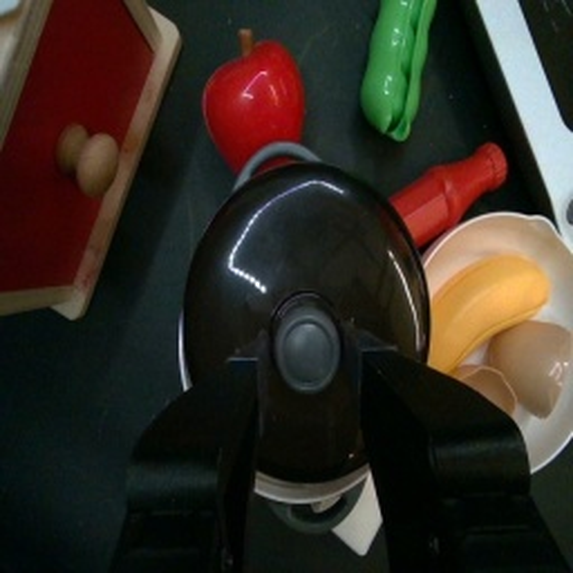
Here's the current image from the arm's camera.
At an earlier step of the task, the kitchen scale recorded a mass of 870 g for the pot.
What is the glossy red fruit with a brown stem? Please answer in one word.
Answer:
Apple
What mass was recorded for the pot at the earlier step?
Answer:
The recorded mass of the pot was 870 g.
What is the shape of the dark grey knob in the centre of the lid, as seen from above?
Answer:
Rounded, approximately oval
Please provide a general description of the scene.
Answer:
A gripper is positioned over a pot with a dark, glossy lid on a dark surface. Around it are several toy-like food items, a light-coloured dish holding some of them, and a red and wooden object with a round knob.
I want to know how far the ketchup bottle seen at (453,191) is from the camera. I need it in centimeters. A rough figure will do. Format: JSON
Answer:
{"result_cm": 19}
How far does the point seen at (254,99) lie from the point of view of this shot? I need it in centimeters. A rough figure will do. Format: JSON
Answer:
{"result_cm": 17}
